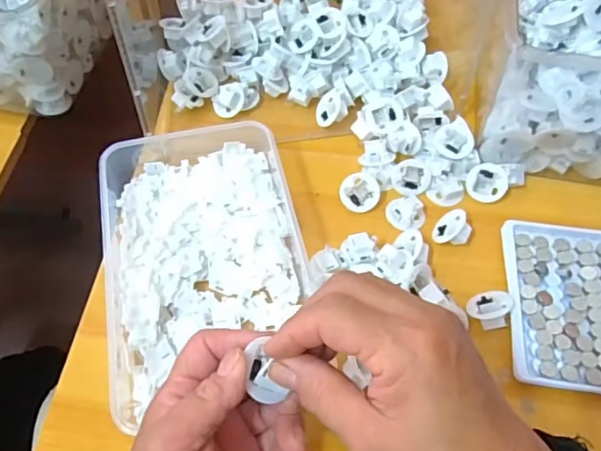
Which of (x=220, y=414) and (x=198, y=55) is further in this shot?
(x=198, y=55)

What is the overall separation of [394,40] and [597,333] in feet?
1.007

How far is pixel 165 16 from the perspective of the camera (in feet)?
1.724

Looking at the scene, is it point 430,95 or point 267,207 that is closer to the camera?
point 267,207

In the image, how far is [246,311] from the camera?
40.0 centimetres

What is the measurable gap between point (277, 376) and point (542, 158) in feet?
1.096

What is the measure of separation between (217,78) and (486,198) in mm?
282

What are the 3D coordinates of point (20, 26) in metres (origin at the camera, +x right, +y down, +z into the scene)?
(-0.229, -0.162, 0.412)

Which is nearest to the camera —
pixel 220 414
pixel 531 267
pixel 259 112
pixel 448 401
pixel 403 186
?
pixel 448 401

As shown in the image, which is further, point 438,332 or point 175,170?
point 175,170

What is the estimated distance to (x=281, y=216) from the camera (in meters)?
0.429

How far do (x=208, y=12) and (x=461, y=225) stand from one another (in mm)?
310

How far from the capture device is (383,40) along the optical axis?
51.0cm

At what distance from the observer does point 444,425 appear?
212 millimetres

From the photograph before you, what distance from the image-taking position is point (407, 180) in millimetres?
468

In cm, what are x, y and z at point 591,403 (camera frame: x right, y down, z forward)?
(20.3, 12.4, 38.9)

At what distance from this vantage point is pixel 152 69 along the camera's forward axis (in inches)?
20.03

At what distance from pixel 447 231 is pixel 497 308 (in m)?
0.071

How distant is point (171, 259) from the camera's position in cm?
40.4

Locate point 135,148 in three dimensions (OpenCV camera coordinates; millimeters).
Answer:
(-144, -67, 448)

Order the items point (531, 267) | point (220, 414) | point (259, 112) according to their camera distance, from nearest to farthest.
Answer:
point (220, 414)
point (531, 267)
point (259, 112)

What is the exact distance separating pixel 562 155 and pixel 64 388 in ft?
1.435

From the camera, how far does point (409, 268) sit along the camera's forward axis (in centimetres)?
41.2
